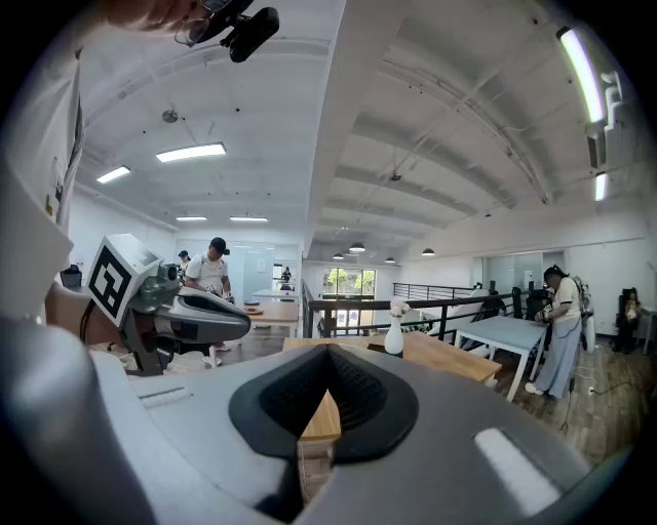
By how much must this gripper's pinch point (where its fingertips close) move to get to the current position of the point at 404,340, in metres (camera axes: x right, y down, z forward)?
(0.617, 0.560, 1.000)

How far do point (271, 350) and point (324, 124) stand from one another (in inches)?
117.52

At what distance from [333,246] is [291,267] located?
2116 mm

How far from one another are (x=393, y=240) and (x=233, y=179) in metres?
6.933

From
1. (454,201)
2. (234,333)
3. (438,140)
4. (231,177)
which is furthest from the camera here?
(454,201)

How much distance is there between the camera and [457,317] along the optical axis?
1617 millimetres

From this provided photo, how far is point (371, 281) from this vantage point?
690.1cm

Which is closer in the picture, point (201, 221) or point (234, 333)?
point (234, 333)

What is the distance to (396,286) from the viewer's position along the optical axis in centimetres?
738.9

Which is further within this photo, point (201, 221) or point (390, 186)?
point (201, 221)

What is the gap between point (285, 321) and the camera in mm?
1554

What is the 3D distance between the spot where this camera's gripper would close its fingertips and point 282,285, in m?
5.467

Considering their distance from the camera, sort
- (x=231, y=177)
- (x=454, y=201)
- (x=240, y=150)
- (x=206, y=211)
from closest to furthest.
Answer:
(x=240, y=150), (x=231, y=177), (x=454, y=201), (x=206, y=211)

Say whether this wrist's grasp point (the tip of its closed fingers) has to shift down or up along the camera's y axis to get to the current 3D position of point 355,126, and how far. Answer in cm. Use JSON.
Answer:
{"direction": "up", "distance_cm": 233.5}

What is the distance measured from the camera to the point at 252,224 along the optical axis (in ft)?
17.868

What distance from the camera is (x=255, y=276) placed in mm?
5423

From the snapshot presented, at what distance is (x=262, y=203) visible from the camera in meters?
4.716

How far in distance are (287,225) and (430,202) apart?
16.871 feet

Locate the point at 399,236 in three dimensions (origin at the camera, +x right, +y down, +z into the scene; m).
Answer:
(3.468, -1.396, 7.173)

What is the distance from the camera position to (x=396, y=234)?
6.506 meters

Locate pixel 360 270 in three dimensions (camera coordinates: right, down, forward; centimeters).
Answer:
(141.6, 24.2, 683.4)

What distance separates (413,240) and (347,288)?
405.8 centimetres

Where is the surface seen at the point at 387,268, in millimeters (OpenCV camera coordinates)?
(2796, 161, 7172)

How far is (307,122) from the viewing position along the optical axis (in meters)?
2.091

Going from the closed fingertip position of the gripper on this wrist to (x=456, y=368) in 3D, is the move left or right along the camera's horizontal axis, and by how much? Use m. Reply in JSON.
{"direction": "right", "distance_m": 0.705}

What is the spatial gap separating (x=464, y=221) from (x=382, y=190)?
149.42 inches
